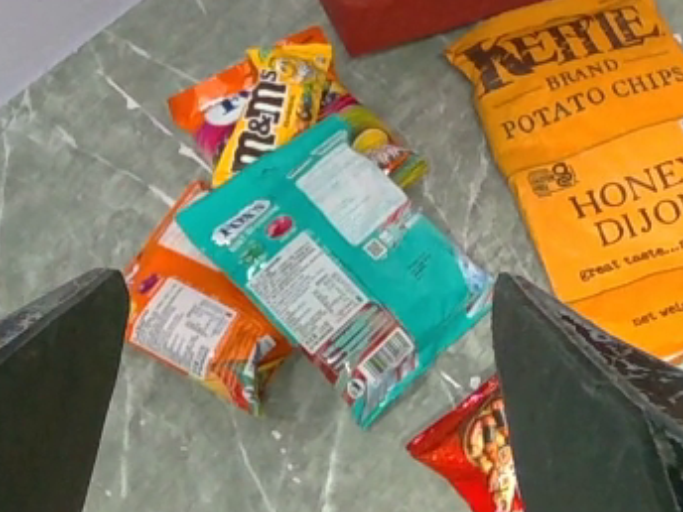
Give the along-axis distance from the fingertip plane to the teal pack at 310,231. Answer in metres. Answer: 0.218 m.
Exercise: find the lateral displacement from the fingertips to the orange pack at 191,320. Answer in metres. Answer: 0.095 m left.
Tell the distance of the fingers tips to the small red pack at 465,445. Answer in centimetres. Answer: 32.5 cm.
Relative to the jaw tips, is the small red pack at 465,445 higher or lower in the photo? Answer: Lower.
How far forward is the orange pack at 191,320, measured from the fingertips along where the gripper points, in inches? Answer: 6.8 in.
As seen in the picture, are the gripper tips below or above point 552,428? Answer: Above.
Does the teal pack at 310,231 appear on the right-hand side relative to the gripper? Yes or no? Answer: No.
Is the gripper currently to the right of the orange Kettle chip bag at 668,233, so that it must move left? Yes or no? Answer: No.
